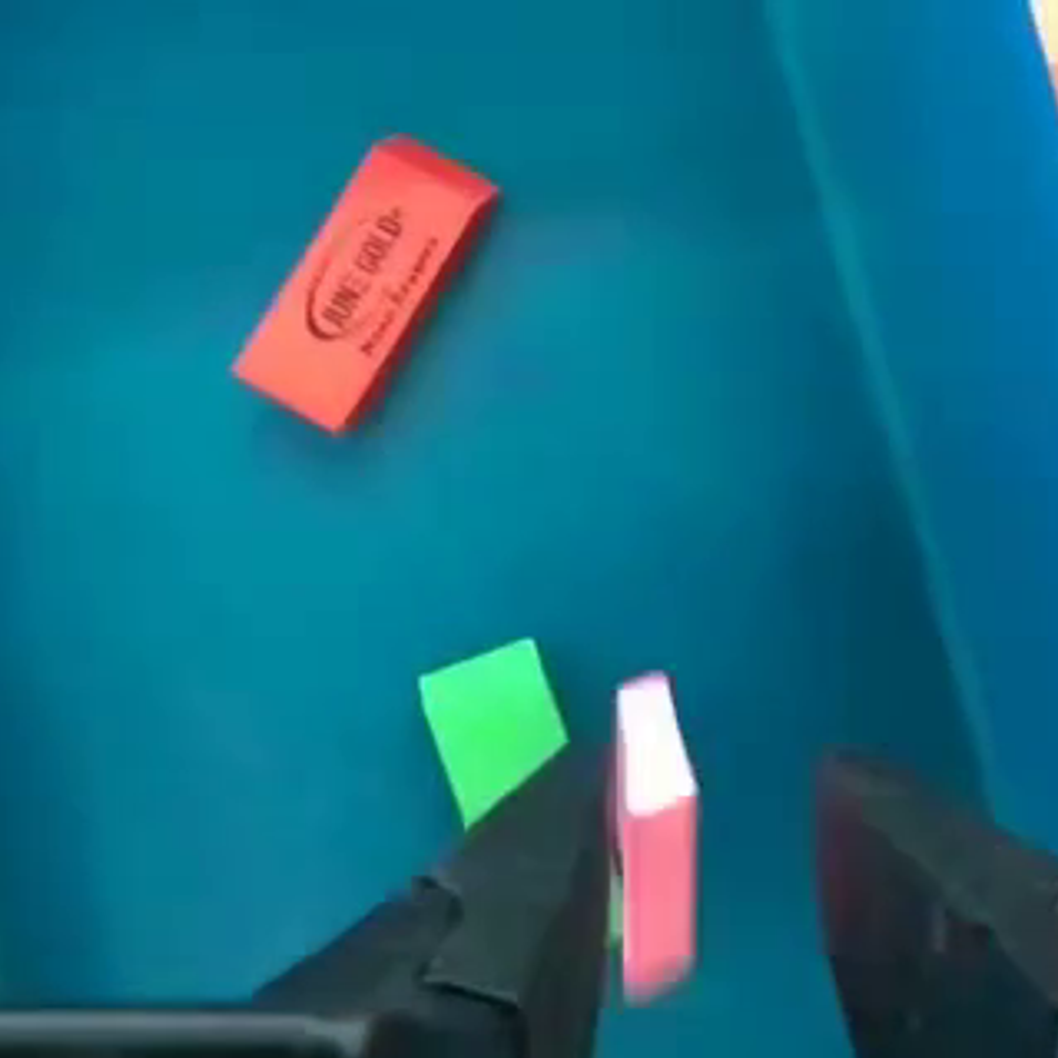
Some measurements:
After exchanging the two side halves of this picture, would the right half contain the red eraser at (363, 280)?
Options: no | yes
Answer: yes
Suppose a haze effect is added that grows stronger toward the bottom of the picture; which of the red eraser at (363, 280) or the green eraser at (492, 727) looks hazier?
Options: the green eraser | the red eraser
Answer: the green eraser
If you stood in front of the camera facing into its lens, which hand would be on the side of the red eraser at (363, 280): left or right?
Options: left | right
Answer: right
